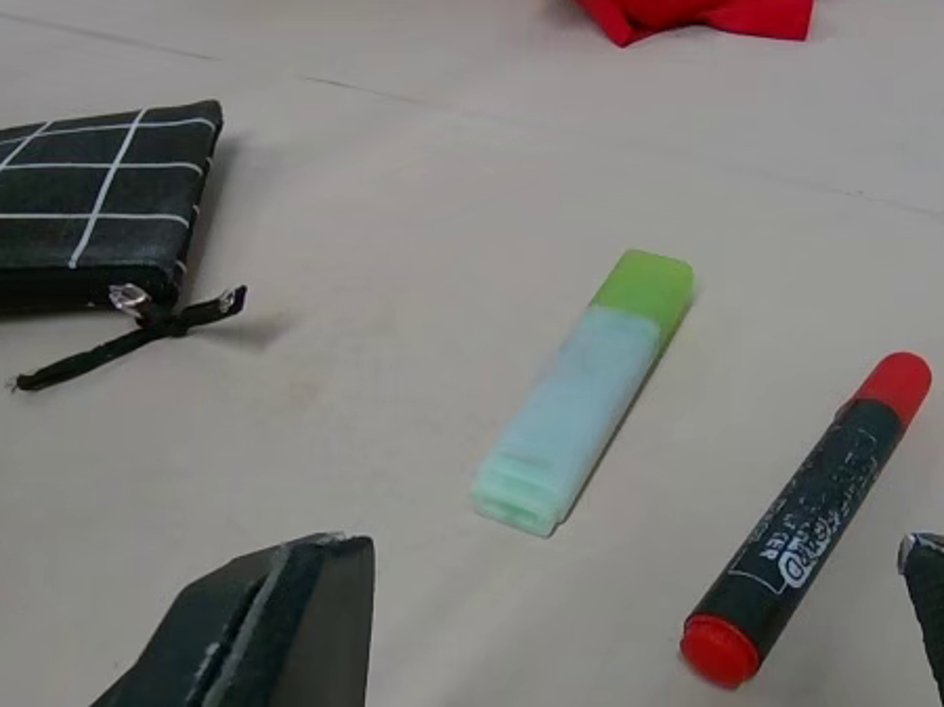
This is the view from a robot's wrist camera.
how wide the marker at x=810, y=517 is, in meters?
0.017 m.
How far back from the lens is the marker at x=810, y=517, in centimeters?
18.9 cm.
